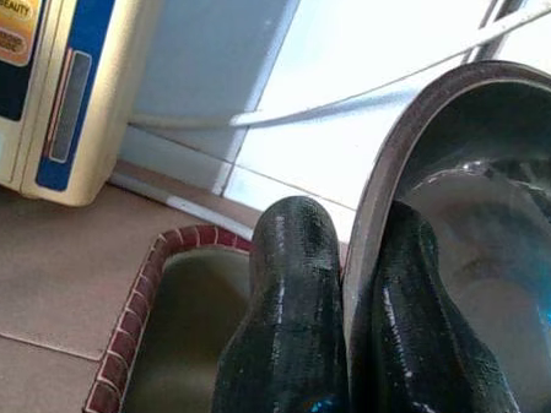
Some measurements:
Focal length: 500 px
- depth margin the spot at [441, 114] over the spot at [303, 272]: 1.7 inches
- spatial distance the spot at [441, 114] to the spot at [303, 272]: 2.6 inches
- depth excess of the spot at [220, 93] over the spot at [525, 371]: 12.6 inches
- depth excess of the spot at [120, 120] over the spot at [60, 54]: 2.4 inches
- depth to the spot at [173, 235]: 15.9 inches
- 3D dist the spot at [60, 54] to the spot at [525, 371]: 11.0 inches
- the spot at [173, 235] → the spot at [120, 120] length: 4.0 inches
